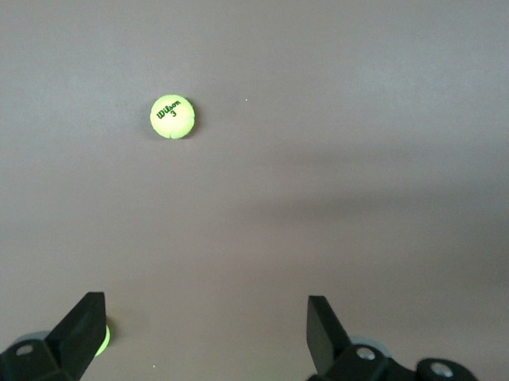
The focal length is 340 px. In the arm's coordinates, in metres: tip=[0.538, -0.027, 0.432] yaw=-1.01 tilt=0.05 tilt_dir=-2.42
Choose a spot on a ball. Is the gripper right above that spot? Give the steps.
Ball: pixel (173, 116)
Going straight down, the gripper lands at: (220, 185)
Offset right in the image ≈ -0.066 m
Offset up in the image ≈ 0.116 m
Image right, in the arm's axes = (cos(yaw), sin(yaw)) = (cos(-1.01), sin(-1.01)) = (0.532, -0.847)
Image up, in the arm's axes = (-sin(yaw), cos(yaw)) = (0.847, 0.532)
Move = offset right · image right + offset up · image up = -0.066 · (0.532, -0.847) + 0.116 · (0.847, 0.532) = (0.063, 0.118) m
Goal = tip + move = (0.538, -0.027) + (0.063, 0.118) = (0.601, 0.091) m
Distance to move = √(0.063² + 0.118²) = 0.134 m
Lined up (within 0.02 m)? 0.134 ≥ 0.02, so no
